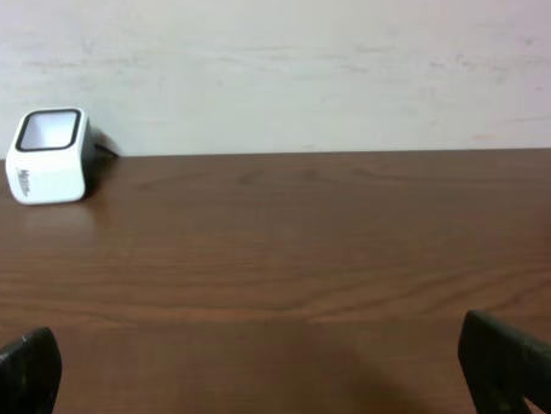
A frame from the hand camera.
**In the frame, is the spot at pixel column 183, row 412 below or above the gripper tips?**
The spot at pixel column 183, row 412 appears below the gripper tips in the frame.

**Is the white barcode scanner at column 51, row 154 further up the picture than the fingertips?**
Yes.

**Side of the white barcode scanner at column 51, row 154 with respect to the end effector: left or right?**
To line up with the white barcode scanner at column 51, row 154, the gripper must shift left.

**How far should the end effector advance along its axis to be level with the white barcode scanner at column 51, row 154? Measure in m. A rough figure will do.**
The fingertips would draw even with the white barcode scanner at column 51, row 154 after a forward move of 0.38 metres.

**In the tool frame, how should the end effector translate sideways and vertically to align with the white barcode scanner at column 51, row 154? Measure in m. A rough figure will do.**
To center the white barcode scanner at column 51, row 154 on the tool axis, the gripper moves 0.24 metres left and 0.06 metres down.

